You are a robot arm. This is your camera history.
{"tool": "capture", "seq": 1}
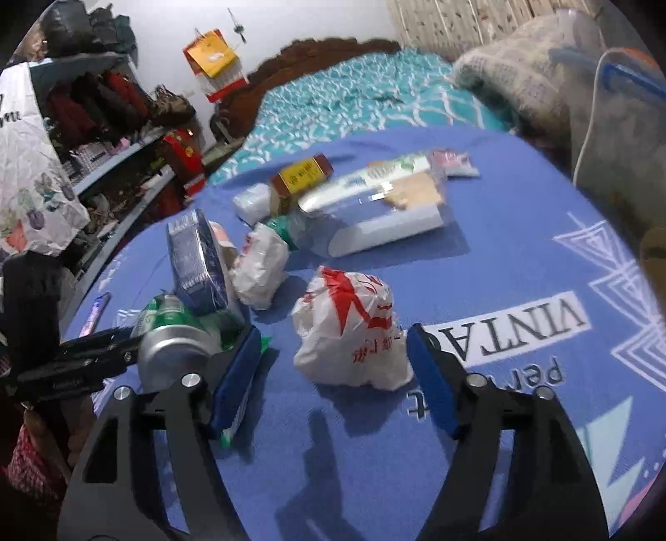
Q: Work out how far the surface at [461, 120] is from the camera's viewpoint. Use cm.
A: 28
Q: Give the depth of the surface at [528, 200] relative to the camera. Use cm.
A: 15
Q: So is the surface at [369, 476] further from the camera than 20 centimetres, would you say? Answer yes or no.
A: no
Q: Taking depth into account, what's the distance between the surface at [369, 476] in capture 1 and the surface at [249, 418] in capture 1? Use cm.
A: 8
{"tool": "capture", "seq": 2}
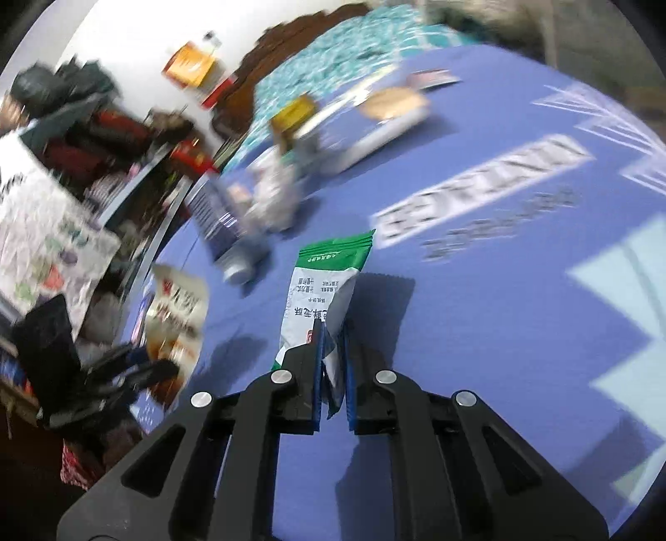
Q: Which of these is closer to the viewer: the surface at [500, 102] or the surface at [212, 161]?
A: surface at [500, 102]
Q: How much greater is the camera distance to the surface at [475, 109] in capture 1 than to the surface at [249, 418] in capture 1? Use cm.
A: 16
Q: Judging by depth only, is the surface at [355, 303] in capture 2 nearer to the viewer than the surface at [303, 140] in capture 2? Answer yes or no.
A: yes
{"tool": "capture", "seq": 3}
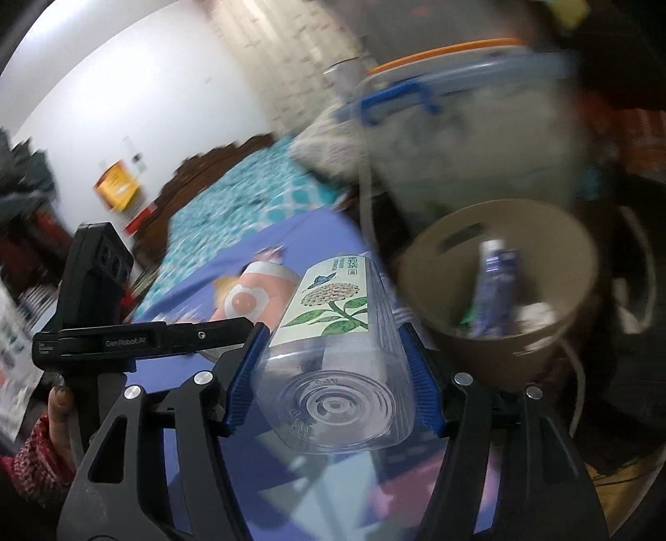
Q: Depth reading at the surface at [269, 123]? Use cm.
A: 223
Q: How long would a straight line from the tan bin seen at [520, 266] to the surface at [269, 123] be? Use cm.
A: 258
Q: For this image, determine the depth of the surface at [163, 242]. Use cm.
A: 201
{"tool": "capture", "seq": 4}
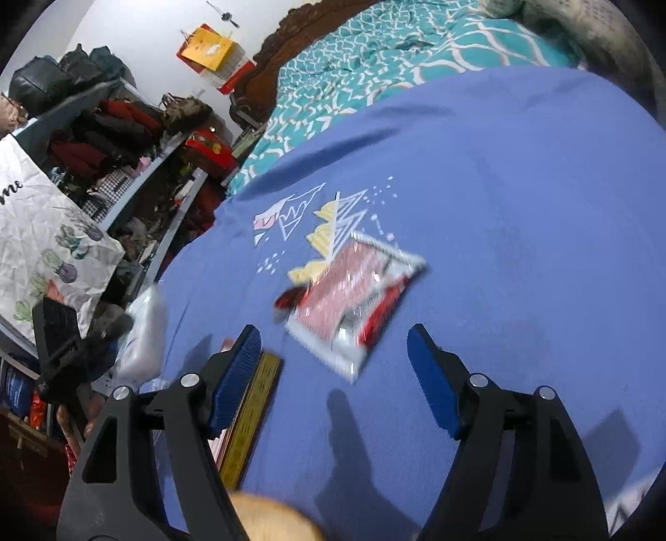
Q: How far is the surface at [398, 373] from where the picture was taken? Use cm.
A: 13
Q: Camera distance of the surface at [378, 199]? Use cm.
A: 24
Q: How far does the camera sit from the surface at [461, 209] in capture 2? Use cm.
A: 15
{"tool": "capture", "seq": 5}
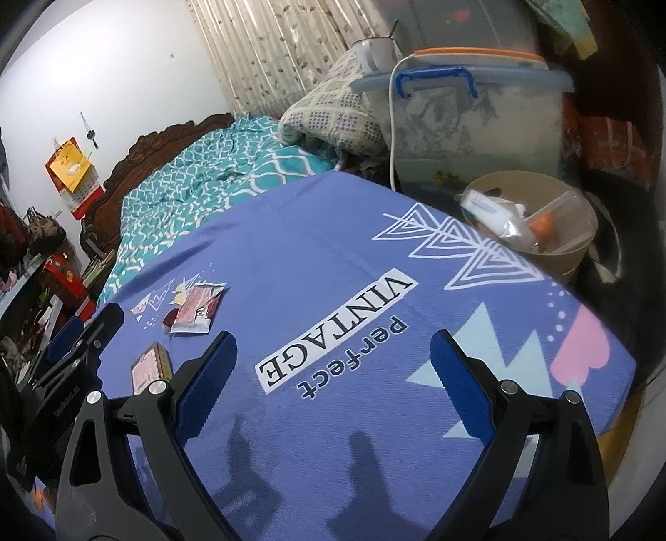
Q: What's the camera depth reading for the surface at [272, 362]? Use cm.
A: 22
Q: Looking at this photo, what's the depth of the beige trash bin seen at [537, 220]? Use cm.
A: 26
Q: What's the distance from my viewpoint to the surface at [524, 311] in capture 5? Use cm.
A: 17
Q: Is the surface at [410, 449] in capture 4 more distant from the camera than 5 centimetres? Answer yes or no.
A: yes
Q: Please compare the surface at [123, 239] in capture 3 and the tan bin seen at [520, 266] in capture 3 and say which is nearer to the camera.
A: tan bin seen at [520, 266] in capture 3
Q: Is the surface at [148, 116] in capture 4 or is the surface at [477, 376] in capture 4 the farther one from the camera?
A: surface at [148, 116] in capture 4
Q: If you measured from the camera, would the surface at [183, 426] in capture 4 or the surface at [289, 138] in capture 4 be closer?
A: surface at [183, 426] in capture 4
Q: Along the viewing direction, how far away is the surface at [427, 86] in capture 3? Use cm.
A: 25
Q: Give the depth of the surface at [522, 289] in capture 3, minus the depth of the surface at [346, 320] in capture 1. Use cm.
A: 18
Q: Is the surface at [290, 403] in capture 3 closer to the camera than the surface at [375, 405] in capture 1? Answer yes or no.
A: yes
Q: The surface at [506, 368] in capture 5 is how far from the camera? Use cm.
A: 14
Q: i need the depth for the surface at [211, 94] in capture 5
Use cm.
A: 182
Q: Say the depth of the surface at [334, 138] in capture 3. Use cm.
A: 59
